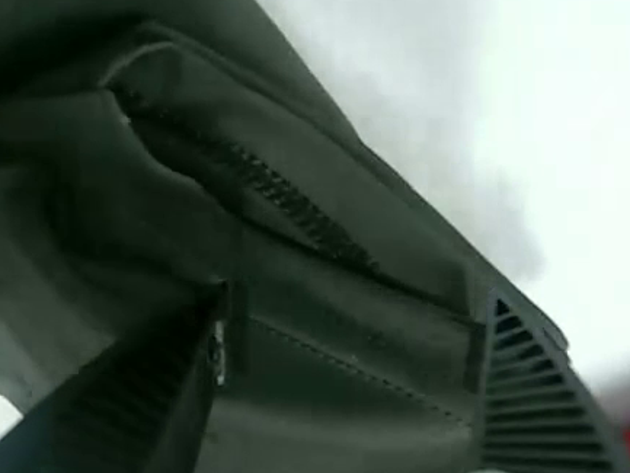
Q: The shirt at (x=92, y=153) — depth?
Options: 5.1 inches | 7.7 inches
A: 5.1 inches
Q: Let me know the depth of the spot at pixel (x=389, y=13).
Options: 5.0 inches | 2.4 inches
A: 5.0 inches
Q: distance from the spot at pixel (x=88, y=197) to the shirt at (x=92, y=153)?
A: 0.4 inches
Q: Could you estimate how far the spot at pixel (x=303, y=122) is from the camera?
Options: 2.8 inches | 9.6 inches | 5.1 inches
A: 5.1 inches
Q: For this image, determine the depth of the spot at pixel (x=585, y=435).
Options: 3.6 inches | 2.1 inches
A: 3.6 inches
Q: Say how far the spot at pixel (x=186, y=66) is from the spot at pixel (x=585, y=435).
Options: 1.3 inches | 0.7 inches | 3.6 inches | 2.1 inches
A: 3.6 inches
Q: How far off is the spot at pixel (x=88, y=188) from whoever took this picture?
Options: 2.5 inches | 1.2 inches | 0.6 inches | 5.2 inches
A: 5.2 inches
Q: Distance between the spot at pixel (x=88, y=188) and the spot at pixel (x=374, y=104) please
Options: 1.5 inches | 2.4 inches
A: 2.4 inches
